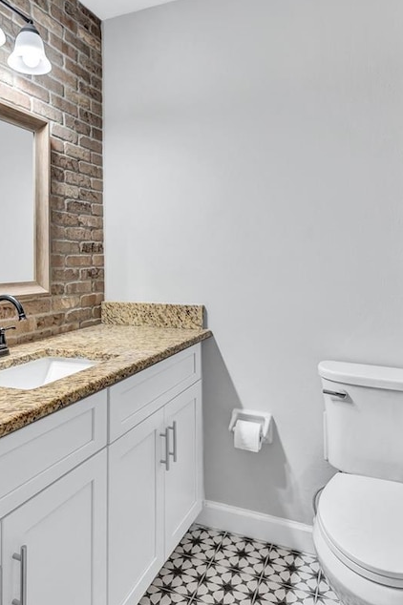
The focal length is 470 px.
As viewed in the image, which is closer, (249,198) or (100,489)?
(100,489)

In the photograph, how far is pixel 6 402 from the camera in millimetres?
1145

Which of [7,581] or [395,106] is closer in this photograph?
[7,581]

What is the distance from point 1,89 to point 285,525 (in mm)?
2172

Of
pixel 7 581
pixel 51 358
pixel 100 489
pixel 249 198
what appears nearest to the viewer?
pixel 7 581

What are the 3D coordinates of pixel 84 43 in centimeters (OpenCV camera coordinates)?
(-58, -130, 220)

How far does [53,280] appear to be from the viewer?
6.85 feet

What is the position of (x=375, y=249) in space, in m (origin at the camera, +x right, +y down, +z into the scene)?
(0.70, -0.22, 1.94)

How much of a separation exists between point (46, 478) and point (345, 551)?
84 cm

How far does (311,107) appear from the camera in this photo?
197 centimetres

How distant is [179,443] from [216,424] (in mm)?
351

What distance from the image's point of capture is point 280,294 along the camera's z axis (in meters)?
2.10

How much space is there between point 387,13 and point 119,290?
1.70 m

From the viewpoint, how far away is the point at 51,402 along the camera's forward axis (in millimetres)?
1148

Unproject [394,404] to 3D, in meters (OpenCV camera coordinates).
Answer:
(0.69, 0.36, 1.79)

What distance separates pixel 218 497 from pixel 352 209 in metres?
1.44

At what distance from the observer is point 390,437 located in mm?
1799

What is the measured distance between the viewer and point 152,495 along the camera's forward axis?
5.68 feet

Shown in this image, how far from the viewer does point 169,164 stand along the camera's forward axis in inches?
88.3

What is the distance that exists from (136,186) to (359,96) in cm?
110

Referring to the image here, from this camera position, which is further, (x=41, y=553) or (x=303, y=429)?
(x=303, y=429)

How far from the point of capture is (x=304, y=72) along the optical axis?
1973 mm

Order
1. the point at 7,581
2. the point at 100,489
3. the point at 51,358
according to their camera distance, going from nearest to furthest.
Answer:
the point at 7,581
the point at 100,489
the point at 51,358
